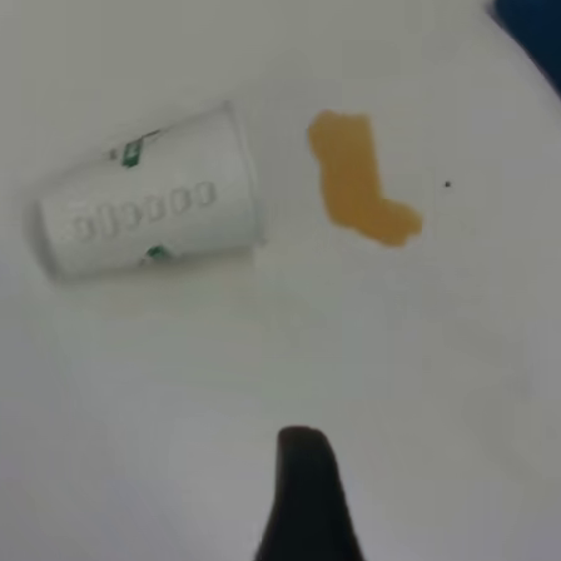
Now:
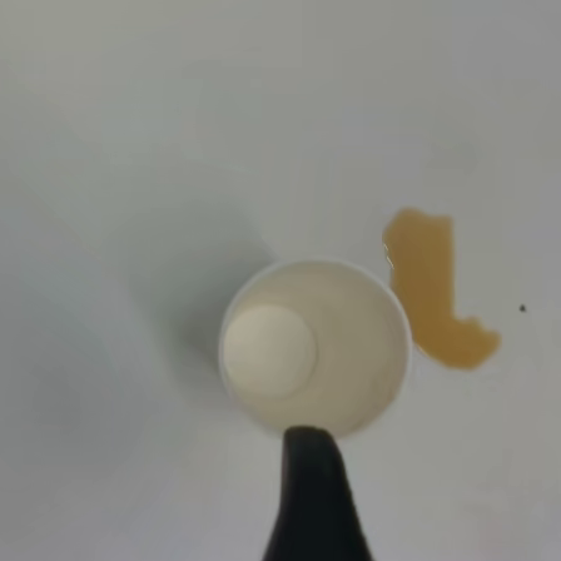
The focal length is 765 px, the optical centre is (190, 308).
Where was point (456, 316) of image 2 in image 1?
[384, 197]
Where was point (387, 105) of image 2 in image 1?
[296, 27]
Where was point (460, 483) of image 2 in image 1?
[409, 347]
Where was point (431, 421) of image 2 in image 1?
[374, 292]
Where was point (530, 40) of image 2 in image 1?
out of view
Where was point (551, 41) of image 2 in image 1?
out of view
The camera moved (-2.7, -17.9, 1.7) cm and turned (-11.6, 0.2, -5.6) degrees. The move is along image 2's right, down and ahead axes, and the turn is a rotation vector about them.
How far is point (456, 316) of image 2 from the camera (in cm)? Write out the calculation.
Match in image 1: (384, 197)
Lens distortion: small
Corrected for the turn = (384, 197) rotated by (11.6, -0.2, 5.6) degrees = (409, 53)
Parallax in y = 53 - 316 = -263 px
Pixels from centre = 53 - 308 = -255 px
Depth = (focal length * move down - pixels from centre * move ahead) / parallax = (765 * (-17.9) - (-255) * 1.7) / (-263) = (-13693.5 - (-433.5)) / (-263) = -13260 / (-263) = 50.4 cm
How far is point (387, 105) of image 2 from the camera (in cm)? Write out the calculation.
Match in image 1: (296, 27)
Lens distortion: small
Corrected for the turn = (296, 27) rotated by (11.6, -0.2, 5.6) degrees = (342, -152)
Parallax in y = -152 - 105 = -257 px
Pixels from centre = -152 - 308 = -460 px
Depth = (focal length * move down - pixels from centre * move ahead) / parallax = (765 * (-17.9) - (-460) * 1.7) / (-257) = (-13693.5 - (-782)) / (-257) = -12911.5 / (-257) = 50.2 cm
